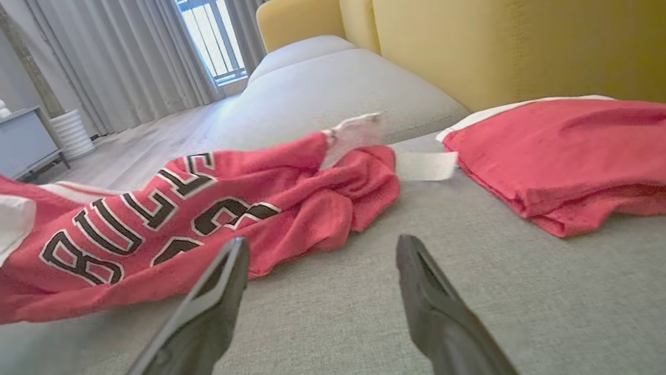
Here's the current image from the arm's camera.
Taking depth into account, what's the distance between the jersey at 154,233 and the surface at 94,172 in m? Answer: 2.66 meters
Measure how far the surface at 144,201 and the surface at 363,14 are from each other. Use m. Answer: 1.63 meters
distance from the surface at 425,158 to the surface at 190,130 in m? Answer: 2.76 meters
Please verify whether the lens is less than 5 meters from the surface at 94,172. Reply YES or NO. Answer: YES
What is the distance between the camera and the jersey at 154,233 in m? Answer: 0.25 meters
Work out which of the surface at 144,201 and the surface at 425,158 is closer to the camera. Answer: the surface at 144,201
